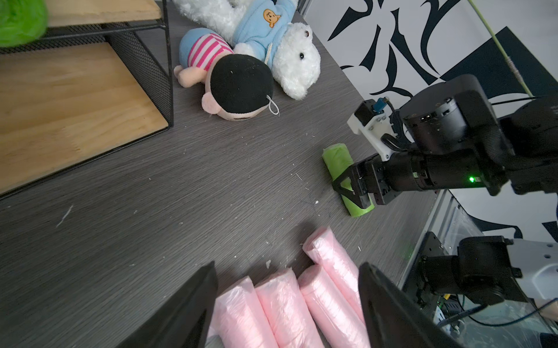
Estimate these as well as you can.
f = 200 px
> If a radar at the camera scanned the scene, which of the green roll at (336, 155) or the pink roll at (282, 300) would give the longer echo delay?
the green roll
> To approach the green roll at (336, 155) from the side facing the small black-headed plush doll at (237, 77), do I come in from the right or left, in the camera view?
left
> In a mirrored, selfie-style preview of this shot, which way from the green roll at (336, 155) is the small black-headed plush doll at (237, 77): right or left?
right
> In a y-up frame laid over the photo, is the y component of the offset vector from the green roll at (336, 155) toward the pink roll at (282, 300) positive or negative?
negative
